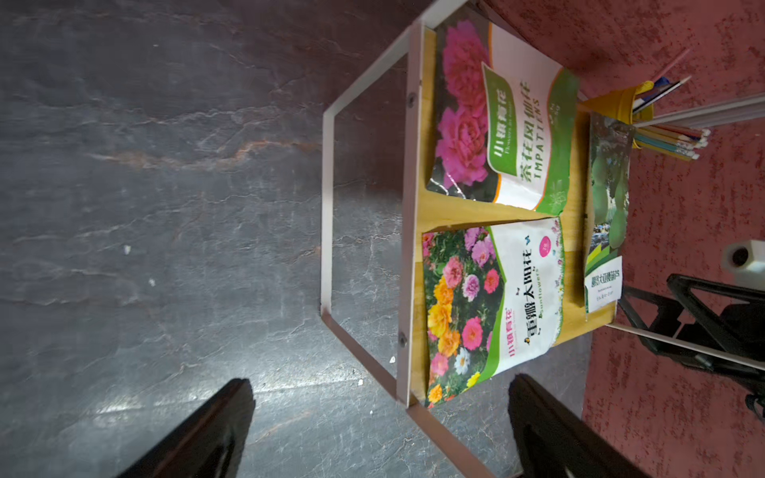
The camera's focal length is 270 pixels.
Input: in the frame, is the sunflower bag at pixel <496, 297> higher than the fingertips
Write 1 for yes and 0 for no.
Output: 1.
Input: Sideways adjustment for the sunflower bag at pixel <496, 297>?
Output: Right: 0.08 meters.
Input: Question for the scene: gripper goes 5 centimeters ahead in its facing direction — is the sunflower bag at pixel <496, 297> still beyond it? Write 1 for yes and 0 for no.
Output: 1
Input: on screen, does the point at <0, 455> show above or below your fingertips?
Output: Below.
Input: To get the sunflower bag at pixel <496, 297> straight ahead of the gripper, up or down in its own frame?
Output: Down.
